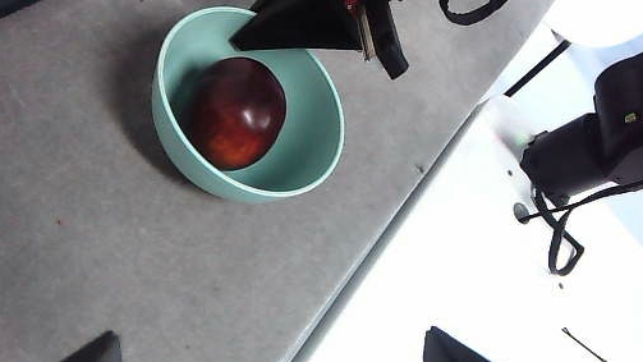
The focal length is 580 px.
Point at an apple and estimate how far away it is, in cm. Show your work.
Pixel: (237, 109)
Edges: (195, 93), (277, 134)
Apparent size = √((277 - 195)² + (134 - 93)²) = 92 px
Actual size ≈ 5.2 cm
Distance = focal length · actual size / apparent size = 580 · 5.2 / 92 = 32.8 cm
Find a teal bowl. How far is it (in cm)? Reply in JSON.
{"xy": [306, 152], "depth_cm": 36.5}
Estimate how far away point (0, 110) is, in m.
0.32
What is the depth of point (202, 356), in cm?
32.7
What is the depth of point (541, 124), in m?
0.57
